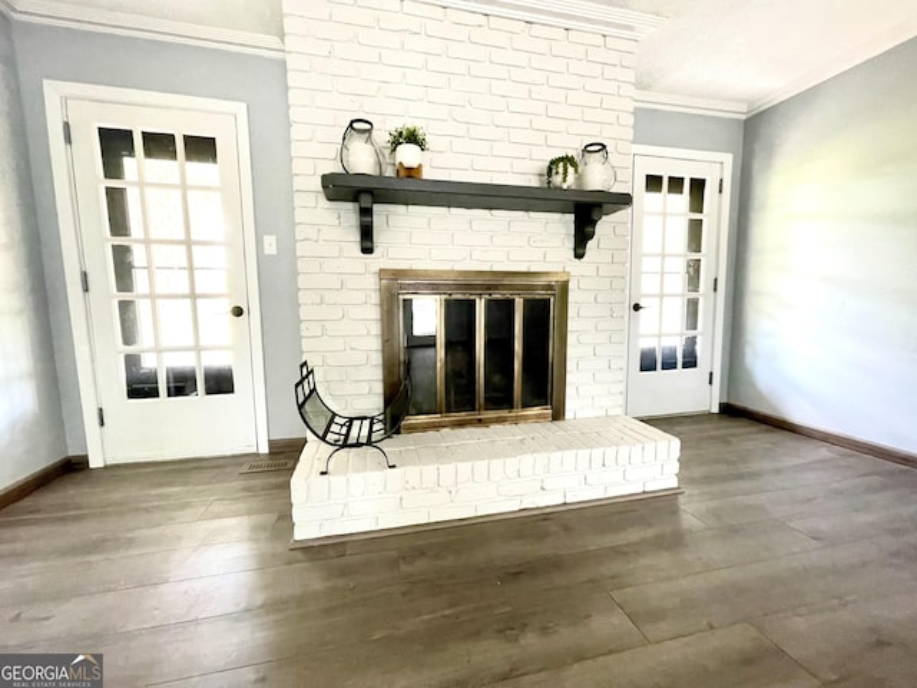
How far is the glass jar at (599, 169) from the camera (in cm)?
198.7
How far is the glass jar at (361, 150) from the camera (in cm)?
174.2
